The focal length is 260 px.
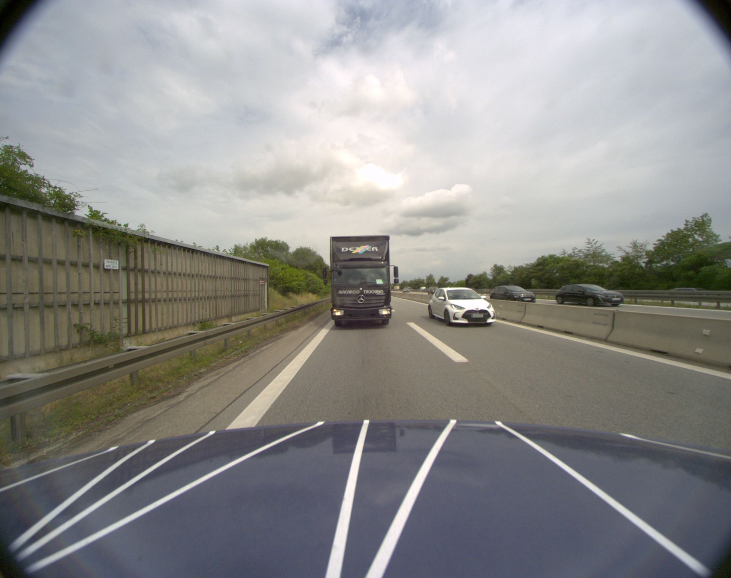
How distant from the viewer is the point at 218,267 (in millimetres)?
9919

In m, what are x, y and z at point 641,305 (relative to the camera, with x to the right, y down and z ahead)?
(17.94, 0.89, 16.76)

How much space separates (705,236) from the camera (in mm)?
36611

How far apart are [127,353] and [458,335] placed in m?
8.90

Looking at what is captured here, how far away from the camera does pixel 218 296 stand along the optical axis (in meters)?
9.93

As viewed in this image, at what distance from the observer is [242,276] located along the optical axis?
11.7 metres

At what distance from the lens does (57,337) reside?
4679mm

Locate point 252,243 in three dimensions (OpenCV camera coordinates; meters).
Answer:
(-16.32, -6.89, 36.58)

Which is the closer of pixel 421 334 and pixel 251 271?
pixel 421 334

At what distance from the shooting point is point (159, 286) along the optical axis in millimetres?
6953

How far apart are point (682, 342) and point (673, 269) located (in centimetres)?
4909

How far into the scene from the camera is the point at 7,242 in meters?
4.02

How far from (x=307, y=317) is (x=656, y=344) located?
1309 cm

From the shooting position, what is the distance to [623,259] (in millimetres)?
49739

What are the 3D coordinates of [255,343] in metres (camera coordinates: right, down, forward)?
(-3.40, 1.57, 7.80)

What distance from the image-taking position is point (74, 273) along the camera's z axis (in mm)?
4898

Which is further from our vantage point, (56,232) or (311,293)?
(311,293)

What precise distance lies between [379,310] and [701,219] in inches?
2280

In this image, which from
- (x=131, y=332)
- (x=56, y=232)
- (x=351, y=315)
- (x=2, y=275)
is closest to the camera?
(x=2, y=275)

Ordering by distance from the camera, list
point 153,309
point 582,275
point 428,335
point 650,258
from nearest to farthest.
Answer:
point 153,309, point 428,335, point 650,258, point 582,275

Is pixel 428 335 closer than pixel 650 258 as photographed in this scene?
Yes

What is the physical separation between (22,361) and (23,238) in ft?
6.54

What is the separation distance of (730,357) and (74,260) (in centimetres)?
1192
